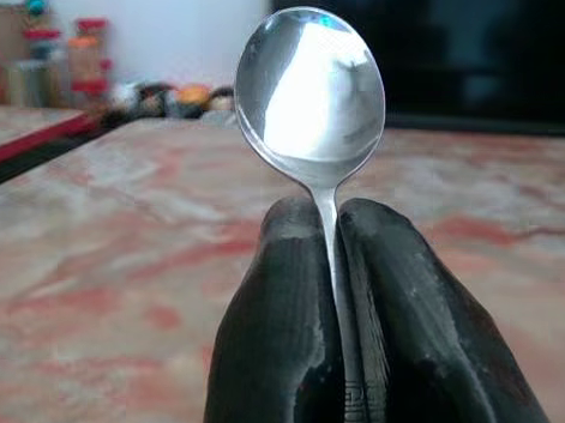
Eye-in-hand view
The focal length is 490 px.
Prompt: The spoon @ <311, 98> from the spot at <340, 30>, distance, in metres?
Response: The distance is about 0.020 m.

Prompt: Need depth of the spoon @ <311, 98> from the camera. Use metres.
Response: I'd say 0.119 m.

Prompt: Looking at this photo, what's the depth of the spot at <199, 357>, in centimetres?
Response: Looks like 26.3 cm.

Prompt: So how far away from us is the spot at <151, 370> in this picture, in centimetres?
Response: Somewhere near 25.4 cm.

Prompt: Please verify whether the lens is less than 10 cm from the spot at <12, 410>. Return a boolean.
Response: false

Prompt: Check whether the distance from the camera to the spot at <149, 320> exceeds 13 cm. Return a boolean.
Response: true

